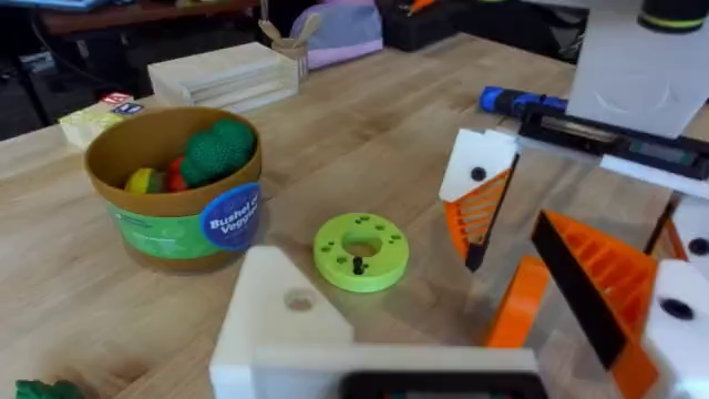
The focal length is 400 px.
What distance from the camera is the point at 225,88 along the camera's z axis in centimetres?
59.2

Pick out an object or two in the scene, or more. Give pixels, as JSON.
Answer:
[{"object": "plain white holder", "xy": [290, 314]}]

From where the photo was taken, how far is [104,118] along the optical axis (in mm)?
517

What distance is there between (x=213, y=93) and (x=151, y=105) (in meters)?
0.098

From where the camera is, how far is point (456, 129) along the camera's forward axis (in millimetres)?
605

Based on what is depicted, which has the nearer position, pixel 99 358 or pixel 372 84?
pixel 99 358

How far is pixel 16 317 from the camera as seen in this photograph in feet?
1.071

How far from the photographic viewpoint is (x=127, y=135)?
375 mm

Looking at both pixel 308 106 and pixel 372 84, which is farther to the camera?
pixel 372 84

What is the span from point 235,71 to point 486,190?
0.449 m

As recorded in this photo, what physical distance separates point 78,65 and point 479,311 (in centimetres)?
170.9

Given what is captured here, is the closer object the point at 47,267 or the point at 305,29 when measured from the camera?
the point at 47,267

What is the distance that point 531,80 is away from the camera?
768 millimetres

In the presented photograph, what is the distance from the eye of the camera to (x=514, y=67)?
81.7 centimetres

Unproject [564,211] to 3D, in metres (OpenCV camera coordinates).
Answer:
(0.247, 0.009, 0.467)

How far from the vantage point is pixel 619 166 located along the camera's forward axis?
0.245m

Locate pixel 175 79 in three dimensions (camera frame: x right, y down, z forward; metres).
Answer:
(-0.245, -0.173, 0.562)

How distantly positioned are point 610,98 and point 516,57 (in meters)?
0.718
